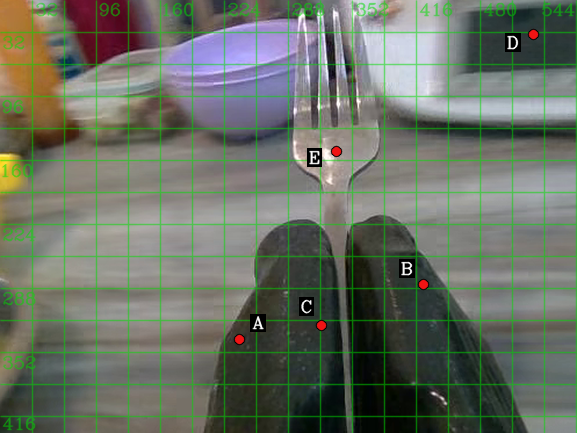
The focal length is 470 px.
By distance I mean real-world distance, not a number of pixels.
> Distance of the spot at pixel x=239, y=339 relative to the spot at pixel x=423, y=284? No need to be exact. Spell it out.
three centimetres
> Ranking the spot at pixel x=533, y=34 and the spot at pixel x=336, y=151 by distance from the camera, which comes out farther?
the spot at pixel x=533, y=34
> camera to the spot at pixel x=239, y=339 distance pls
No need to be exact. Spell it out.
seven centimetres
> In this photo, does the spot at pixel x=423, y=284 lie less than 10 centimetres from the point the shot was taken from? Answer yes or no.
yes
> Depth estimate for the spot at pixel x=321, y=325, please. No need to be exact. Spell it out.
six centimetres
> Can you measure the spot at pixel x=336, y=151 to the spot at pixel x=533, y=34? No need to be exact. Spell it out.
twenty-eight centimetres
